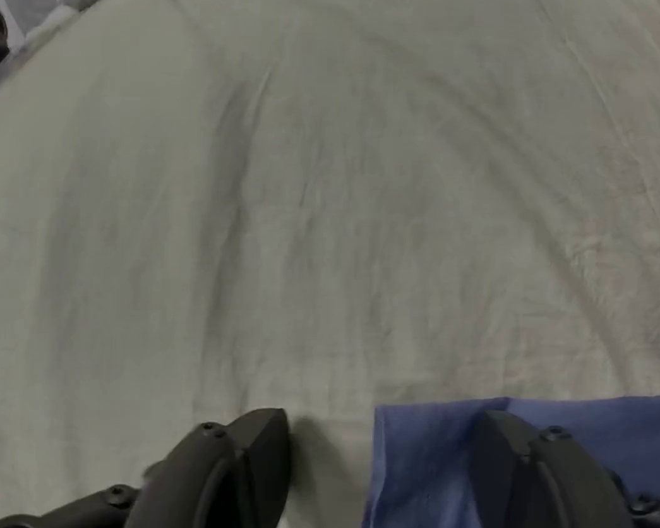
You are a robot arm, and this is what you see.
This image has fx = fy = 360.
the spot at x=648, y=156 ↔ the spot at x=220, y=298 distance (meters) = 0.232
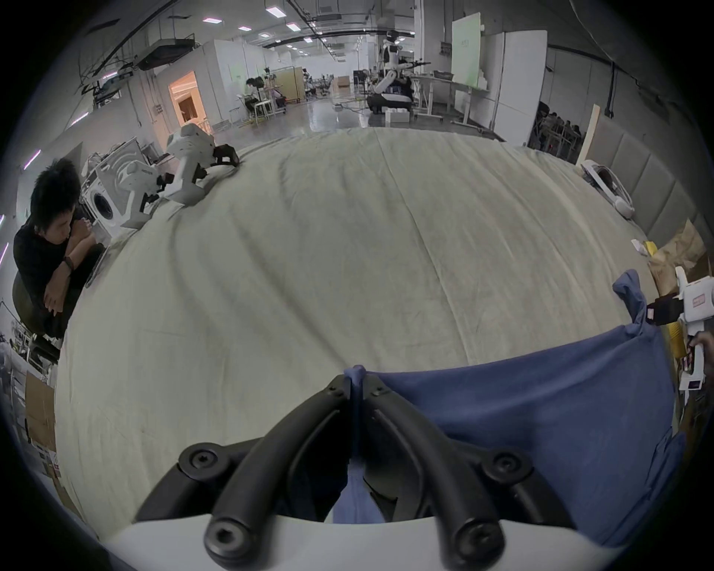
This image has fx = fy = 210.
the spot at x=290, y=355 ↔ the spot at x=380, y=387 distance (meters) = 0.101
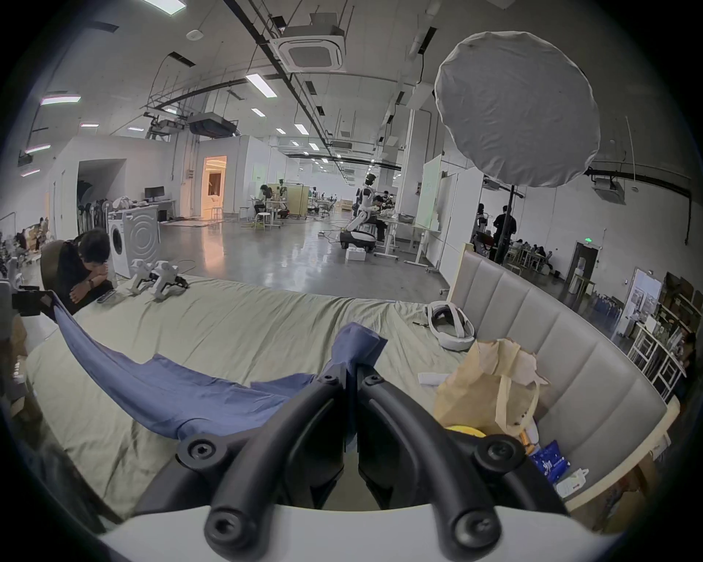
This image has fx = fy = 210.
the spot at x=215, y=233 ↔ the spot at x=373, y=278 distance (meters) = 3.920
